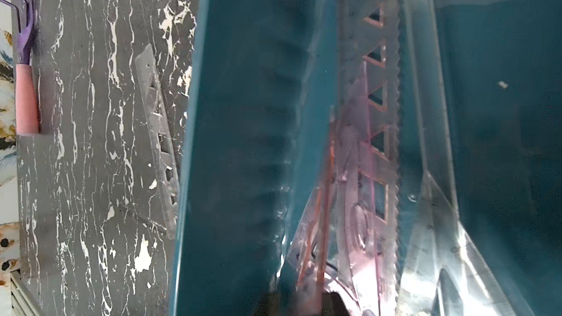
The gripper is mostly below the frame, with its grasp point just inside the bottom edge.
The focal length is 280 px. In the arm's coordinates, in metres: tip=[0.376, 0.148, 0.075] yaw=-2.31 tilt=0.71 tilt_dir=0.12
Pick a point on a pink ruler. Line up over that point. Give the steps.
Pink ruler: pixel (319, 240)
Spot straight below the gripper: (363, 252)
Gap right in the image ≈ -0.025 m
Gap up in the image ≈ 0.002 m
Image right, in the arm's axes = (cos(yaw), sin(yaw)) = (cos(-2.31), sin(-2.31)) = (-0.674, -0.739)
Image up, in the arm's axes = (-sin(yaw), cos(yaw)) = (0.739, -0.674)
Move = gap right · image right + gap up · image up = -0.025 · (-0.674, -0.739) + 0.002 · (0.739, -0.674) = (0.018, 0.017) m
Target = tip + move = (0.376, 0.148) + (0.018, 0.017) = (0.394, 0.165) m
Distance to move = √(0.018² + 0.017²) = 0.025 m
Lined up already (within 0.02 m)? 0.025 ≥ 0.02, so no
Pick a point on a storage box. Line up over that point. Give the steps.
Storage box: pixel (241, 65)
Spot straight below the gripper: (363, 252)
Gap right in the image ≈ -0.040 m
Gap up in the image ≈ 0.084 m
Image right, in the arm's axes = (cos(yaw), sin(yaw)) = (cos(-2.31), sin(-2.31)) = (-0.674, -0.739)
Image up, in the arm's axes = (-sin(yaw), cos(yaw)) = (0.739, -0.674)
Move = gap right · image right + gap up · image up = -0.040 · (-0.674, -0.739) + 0.084 · (0.739, -0.674) = (0.089, -0.027) m
Target = tip + move = (0.376, 0.148) + (0.089, -0.027) = (0.465, 0.121) m
Distance to move = √(0.089² + (-0.027)²) = 0.093 m
Lined up already (within 0.02 m)? 0.093 ≥ 0.02, so no
